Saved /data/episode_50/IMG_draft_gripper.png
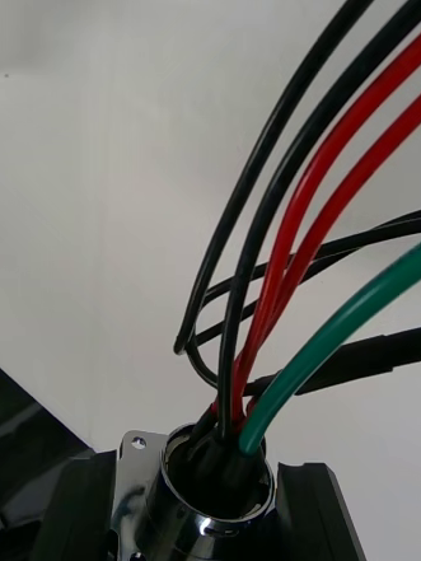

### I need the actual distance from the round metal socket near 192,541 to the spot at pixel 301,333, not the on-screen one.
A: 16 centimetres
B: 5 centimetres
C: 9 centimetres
A

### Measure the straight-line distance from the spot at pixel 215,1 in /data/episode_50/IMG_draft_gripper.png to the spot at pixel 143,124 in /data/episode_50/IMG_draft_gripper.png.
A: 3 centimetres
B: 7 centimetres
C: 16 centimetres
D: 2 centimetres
B

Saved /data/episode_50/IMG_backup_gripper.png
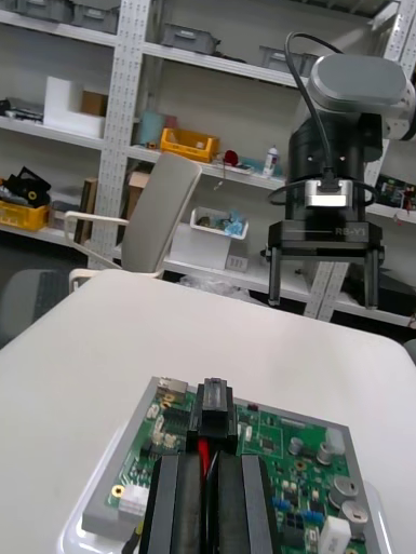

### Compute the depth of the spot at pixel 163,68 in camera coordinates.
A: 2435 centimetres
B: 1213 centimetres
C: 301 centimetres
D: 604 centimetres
C

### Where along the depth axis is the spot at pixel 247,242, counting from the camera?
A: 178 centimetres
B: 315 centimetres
B

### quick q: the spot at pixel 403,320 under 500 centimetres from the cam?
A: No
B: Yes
B

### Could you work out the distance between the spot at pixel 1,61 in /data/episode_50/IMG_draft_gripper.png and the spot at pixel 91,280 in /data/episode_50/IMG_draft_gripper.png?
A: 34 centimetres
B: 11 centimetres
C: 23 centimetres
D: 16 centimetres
D

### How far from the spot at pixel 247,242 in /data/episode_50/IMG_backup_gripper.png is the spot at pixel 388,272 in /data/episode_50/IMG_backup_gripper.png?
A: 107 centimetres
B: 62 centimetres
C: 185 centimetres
A

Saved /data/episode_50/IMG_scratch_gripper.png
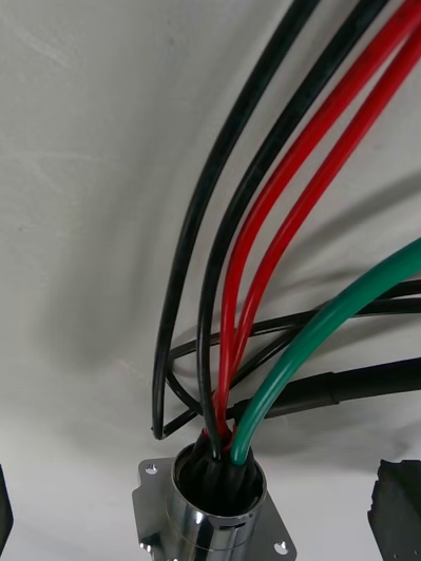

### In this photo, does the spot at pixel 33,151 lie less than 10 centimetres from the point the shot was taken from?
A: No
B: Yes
B

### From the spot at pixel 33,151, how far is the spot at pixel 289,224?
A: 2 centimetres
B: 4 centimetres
B

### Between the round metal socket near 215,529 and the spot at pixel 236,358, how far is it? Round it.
4 centimetres

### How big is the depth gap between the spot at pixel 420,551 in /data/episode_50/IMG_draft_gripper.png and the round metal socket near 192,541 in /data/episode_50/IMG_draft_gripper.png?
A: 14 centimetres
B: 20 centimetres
A

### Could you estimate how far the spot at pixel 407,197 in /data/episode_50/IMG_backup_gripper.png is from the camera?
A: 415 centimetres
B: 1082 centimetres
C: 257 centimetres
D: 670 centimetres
C

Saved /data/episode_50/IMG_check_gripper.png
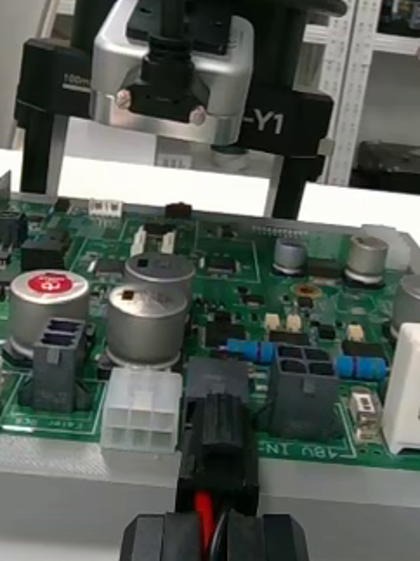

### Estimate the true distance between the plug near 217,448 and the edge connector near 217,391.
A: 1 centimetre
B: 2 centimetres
B

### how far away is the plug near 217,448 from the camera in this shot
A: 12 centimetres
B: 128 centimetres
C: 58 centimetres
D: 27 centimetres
A

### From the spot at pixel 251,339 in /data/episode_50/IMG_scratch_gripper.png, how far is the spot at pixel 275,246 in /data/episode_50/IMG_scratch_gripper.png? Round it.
3 centimetres

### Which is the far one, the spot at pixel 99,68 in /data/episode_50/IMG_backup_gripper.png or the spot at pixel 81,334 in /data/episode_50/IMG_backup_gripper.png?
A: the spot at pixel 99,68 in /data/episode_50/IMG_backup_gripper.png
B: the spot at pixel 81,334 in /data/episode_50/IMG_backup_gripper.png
A

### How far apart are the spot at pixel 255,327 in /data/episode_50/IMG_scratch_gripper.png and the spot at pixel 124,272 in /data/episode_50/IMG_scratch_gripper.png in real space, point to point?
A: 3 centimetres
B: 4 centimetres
A

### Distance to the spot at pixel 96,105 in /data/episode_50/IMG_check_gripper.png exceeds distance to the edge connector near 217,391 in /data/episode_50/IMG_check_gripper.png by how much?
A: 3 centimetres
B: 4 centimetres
A

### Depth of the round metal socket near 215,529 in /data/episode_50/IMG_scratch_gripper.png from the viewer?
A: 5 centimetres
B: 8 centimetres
B

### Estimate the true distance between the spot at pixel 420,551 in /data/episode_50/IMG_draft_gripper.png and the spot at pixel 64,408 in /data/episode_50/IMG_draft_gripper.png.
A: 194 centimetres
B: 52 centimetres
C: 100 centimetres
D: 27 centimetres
D

